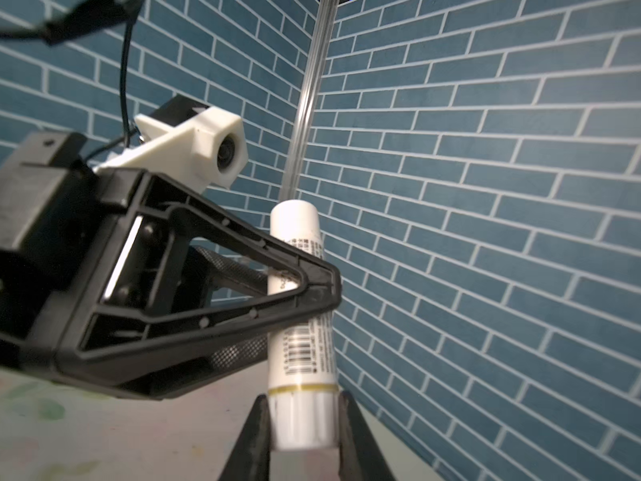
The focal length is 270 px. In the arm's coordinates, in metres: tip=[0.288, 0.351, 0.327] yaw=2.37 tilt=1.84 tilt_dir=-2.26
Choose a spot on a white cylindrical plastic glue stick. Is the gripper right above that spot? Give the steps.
White cylindrical plastic glue stick: pixel (301, 348)
Where the gripper would land: (298, 407)
Gap right in the image ≈ -0.005 m
Gap up in the image ≈ 0.002 m
Image right, in the arm's axes = (cos(yaw), sin(yaw)) = (cos(2.37), sin(2.37)) = (-0.717, 0.697)
Image up, in the arm's axes = (-sin(yaw), cos(yaw)) = (-0.697, -0.717)
Move = gap right · image right + gap up · image up = -0.005 · (-0.717, 0.697) + 0.002 · (-0.697, -0.717) = (0.002, -0.005) m
Goal = tip + move = (0.288, 0.351) + (0.002, -0.005) = (0.290, 0.346) m
Distance to move = √(0.002² + (-0.005)²) = 0.005 m
Lined up (within 0.02 m)? 0.005 < 0.02, so yes
